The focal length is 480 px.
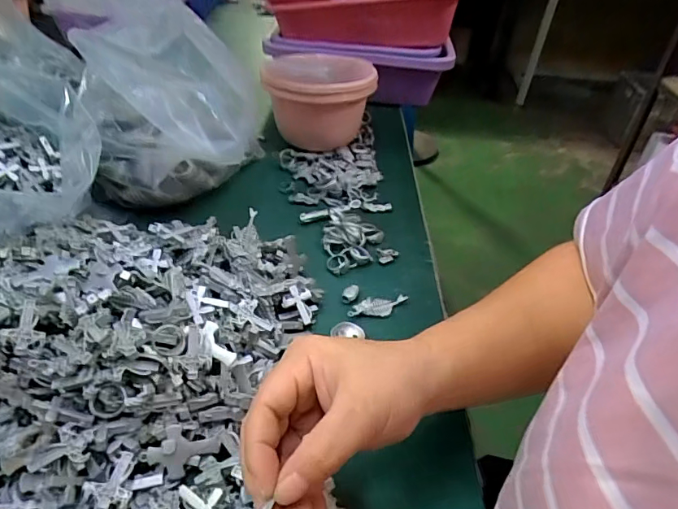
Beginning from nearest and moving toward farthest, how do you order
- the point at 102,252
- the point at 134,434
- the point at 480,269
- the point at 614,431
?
the point at 614,431, the point at 134,434, the point at 102,252, the point at 480,269

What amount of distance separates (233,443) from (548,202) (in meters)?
1.82

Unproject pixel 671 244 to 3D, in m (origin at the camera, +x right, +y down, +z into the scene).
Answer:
(0.143, -0.004, 0.208)

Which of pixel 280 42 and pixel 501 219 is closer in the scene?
pixel 280 42

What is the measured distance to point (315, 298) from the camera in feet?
1.40

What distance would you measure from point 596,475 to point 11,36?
0.79 meters

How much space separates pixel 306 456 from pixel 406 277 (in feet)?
0.87

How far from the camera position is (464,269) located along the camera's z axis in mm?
1580

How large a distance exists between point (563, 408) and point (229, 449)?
199mm

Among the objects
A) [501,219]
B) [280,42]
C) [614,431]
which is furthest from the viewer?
[501,219]

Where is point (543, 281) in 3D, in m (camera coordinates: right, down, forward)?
(0.141, 0.019, 0.333)

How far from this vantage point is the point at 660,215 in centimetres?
21.1

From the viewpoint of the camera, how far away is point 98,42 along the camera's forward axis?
17.41 inches

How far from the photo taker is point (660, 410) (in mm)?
182

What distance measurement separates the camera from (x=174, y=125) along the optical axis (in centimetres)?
44.3

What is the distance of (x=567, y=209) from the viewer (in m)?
1.82

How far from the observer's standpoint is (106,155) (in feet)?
1.57

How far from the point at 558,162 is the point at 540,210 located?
1.049 ft

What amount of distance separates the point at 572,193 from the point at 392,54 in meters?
1.49

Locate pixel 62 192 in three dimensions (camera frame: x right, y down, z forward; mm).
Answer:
(-252, -57, 440)

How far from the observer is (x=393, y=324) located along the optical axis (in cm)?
42.5

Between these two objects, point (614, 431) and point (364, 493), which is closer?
point (614, 431)
